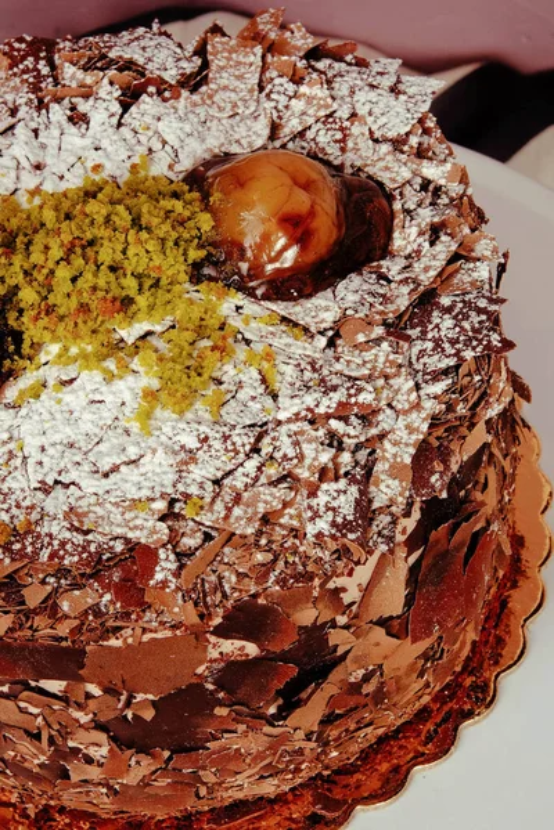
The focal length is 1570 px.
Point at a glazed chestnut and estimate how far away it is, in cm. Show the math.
Location: (292, 222)
Edge pixels: (191, 180), (388, 244)
Size in the image = sqrt((388 - 191)^2 + (244 - 180)^2) = 207 px
Physical size: about 4.4 cm
Depth = focal length * physical size / size in the image = 1570 * 4.4 / 207 = 33.4 cm
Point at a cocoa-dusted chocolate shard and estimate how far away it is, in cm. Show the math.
Location: (175, 722)
Edge pixels: (115, 736), (227, 715)
Size in the image = sqrt((227 - 115)^2 + (736 - 715)^2) = 114 px
Physical size: about 2.5 cm
Depth = focal length * physical size / size in the image = 1570 * 2.5 / 114 = 34.4 cm
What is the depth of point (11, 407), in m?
0.33
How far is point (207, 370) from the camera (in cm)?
32.5
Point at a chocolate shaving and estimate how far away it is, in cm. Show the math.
Location: (146, 664)
Edge pixels: (81, 672), (205, 657)
Size in the image = sqrt((205 - 81)^2 + (672 - 657)^2) = 125 px
Physical size: about 2.6 cm
Depth = focal length * physical size / size in the image = 1570 * 2.6 / 125 = 32.7 cm
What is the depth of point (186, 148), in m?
0.36
